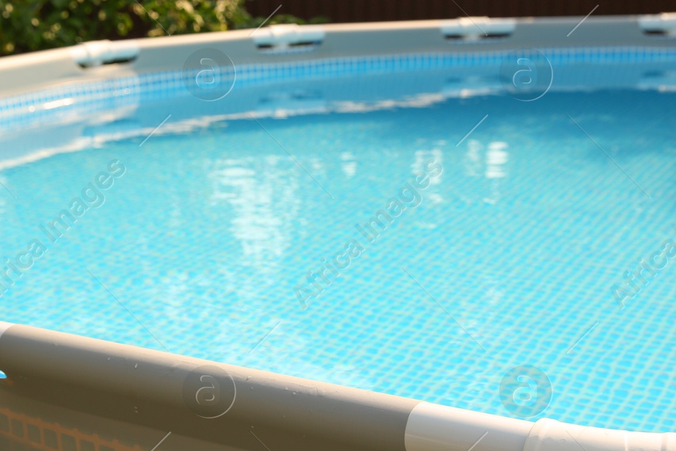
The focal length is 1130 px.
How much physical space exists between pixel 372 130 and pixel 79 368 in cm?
522

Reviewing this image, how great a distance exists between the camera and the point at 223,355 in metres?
3.57

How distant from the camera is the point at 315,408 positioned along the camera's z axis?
1467 mm

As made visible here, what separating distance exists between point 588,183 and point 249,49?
9.73 feet

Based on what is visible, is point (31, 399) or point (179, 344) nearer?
point (31, 399)

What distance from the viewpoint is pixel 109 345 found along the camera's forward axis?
1646 mm

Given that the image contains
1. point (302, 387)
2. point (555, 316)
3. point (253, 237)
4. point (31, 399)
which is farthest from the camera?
point (253, 237)

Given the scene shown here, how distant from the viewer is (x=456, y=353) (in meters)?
3.53

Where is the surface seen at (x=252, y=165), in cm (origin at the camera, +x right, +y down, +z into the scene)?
(-45, -32, 597)

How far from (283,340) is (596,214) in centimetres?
193

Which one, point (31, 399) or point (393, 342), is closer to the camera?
point (31, 399)

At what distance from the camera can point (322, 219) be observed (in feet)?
16.3

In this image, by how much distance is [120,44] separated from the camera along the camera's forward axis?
7.09 m

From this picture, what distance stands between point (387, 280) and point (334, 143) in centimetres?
235

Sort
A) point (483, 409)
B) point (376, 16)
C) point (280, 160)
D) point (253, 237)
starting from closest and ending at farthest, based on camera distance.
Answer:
point (483, 409) → point (253, 237) → point (280, 160) → point (376, 16)

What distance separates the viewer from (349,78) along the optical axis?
8024 millimetres

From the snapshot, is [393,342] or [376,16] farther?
[376,16]

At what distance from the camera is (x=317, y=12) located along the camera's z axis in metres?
10.5

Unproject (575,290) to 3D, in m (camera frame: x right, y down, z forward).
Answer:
(0.87, 0.24, 4.07)

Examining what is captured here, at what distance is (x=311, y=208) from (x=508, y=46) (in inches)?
154

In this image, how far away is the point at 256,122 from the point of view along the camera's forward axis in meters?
6.95

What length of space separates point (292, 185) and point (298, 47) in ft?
8.65

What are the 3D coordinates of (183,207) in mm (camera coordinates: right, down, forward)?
(-710, -84, 5197)
